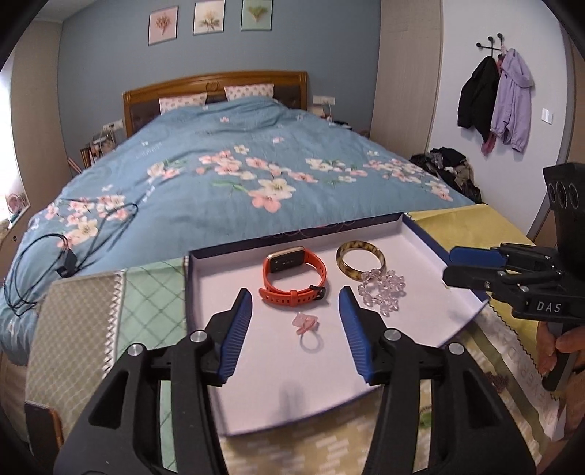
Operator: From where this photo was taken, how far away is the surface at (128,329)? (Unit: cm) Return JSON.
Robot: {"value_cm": 16.6}
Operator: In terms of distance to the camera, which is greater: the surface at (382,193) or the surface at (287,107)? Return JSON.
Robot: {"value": "surface at (287,107)"}
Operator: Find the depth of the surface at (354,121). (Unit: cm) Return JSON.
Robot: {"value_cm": 230.8}
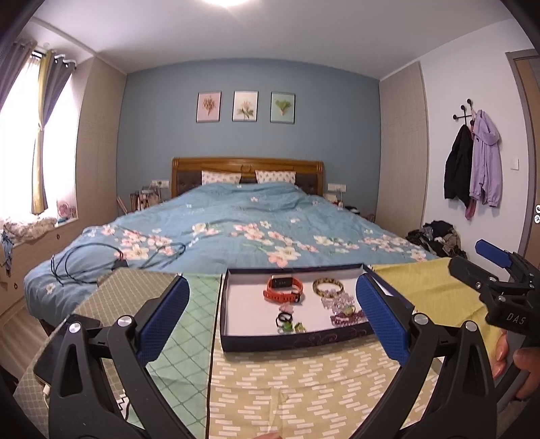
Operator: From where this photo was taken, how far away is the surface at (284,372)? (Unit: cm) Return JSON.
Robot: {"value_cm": 19.1}
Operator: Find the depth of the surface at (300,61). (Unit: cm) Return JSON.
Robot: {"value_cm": 213.0}
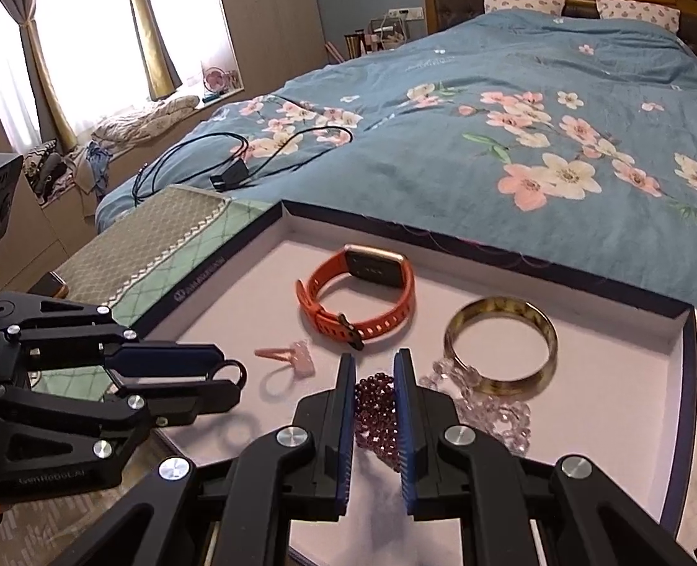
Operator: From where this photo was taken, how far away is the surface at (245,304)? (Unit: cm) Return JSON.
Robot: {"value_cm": 25.8}
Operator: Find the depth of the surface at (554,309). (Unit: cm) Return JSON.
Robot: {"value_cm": 19.7}
